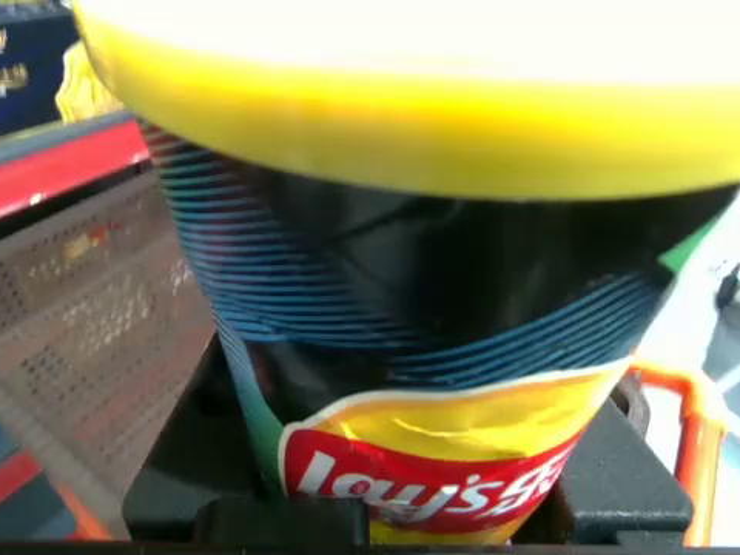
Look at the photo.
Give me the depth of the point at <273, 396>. Approximately 6.2 centimeters.
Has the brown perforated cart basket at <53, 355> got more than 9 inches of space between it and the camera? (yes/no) Yes.
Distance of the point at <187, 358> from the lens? Approximately 47.3 centimeters.
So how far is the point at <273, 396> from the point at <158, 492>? Approximately 2.9 centimeters.
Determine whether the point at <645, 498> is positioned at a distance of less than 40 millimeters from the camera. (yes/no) No.
